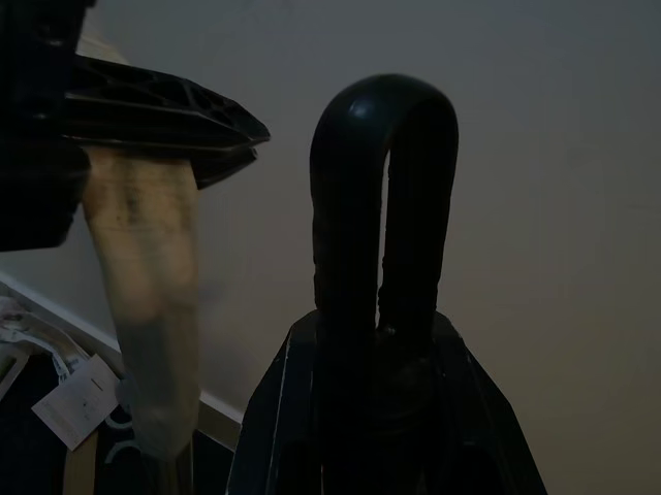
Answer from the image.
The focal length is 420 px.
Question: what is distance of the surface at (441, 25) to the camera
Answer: 27.7cm

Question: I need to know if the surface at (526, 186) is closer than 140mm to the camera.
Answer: No

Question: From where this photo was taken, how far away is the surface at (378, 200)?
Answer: 6.2cm

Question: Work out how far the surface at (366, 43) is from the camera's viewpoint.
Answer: 30.1cm

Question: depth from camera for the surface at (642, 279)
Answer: 29.9cm

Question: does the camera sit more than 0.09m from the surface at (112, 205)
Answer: Yes

